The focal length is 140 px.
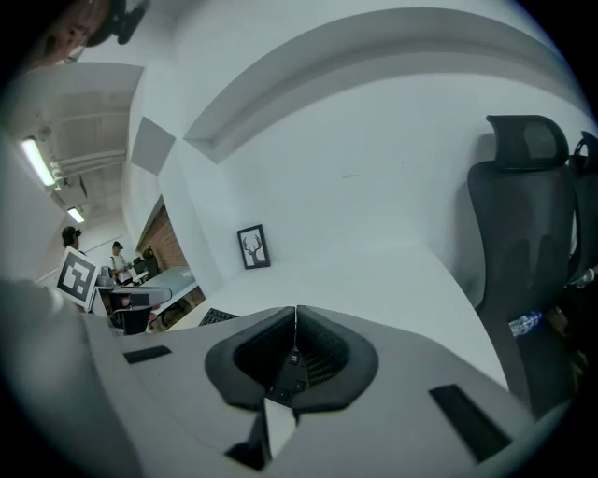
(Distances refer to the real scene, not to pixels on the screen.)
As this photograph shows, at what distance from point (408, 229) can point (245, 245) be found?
2.296 ft

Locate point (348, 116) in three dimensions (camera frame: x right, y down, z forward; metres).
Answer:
(0.165, -0.387, 0.360)

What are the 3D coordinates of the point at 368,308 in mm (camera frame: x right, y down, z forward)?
(159, 164, 278)

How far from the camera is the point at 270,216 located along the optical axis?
0.610 metres

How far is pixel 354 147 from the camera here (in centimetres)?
39.3

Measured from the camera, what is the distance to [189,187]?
512 mm

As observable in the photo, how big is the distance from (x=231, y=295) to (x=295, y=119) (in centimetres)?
70.6

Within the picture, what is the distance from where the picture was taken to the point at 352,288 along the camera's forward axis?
1.188ft

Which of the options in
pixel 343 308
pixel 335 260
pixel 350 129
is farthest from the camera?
pixel 335 260

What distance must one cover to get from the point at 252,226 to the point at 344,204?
432mm

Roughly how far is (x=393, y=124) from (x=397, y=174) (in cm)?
15.8

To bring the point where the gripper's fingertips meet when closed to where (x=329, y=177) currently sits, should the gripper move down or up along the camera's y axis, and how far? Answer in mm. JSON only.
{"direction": "up", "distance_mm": 253}

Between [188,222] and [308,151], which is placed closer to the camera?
[308,151]

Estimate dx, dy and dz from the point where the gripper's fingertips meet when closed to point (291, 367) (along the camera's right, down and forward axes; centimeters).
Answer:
(-0.2, 15.4, 6.8)

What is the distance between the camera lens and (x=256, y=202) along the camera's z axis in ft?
2.019

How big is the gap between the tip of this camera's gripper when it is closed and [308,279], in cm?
38.0

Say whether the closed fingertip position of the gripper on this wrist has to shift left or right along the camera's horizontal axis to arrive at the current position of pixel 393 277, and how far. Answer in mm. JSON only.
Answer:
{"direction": "right", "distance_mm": 267}

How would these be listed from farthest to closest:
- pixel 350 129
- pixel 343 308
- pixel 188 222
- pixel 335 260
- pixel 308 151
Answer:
pixel 188 222, pixel 335 260, pixel 308 151, pixel 350 129, pixel 343 308

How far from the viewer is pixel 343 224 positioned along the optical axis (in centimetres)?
49.5

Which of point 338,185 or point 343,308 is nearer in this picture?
point 343,308

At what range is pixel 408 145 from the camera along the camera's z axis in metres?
0.321

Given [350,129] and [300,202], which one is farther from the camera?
[300,202]

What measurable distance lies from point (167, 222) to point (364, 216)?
1.774 metres

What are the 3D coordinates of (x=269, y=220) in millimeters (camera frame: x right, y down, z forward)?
(-126, -68, 619)

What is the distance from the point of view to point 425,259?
337 mm

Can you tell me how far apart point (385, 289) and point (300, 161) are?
48.6 centimetres

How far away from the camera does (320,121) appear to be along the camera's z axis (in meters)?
0.401
